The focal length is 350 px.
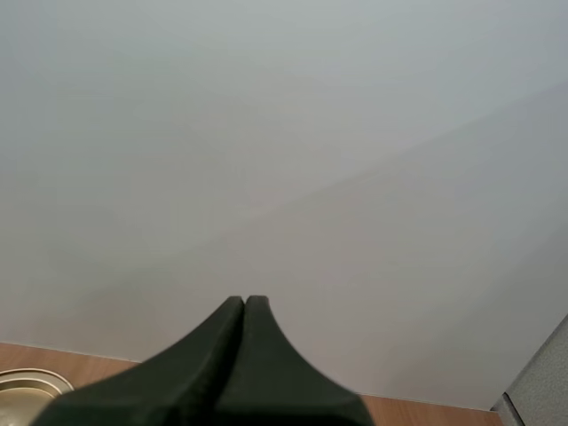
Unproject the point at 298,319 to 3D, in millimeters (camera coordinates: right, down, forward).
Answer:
(18, 145, 487)

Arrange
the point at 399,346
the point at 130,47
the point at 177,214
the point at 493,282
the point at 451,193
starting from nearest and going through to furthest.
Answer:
the point at 130,47 → the point at 451,193 → the point at 177,214 → the point at 493,282 → the point at 399,346

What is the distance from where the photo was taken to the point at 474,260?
16.69 inches

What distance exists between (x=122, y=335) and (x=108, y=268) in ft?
0.440

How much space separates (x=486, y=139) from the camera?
34.7 centimetres

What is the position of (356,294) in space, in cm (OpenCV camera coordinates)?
(9.4, 10.4, 45.9)

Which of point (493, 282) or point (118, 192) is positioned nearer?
point (118, 192)

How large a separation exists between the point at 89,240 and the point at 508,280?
537 mm

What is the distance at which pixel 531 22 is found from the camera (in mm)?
294

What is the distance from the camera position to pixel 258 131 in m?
0.350

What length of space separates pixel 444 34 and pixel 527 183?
189 mm

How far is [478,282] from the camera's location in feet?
1.450

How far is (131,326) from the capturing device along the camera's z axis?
51.1 cm

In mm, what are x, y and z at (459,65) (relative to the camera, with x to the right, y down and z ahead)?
(159, -139, 313)

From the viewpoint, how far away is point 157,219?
410 mm

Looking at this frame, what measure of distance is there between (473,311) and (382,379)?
0.187m

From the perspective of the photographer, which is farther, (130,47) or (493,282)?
(493,282)

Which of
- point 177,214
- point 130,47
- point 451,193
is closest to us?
point 130,47

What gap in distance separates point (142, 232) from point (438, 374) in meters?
0.493

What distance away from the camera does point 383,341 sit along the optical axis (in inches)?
19.84

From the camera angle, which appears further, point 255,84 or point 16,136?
point 16,136

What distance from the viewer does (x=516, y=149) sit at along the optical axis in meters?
0.351

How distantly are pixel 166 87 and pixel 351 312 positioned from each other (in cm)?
36.2
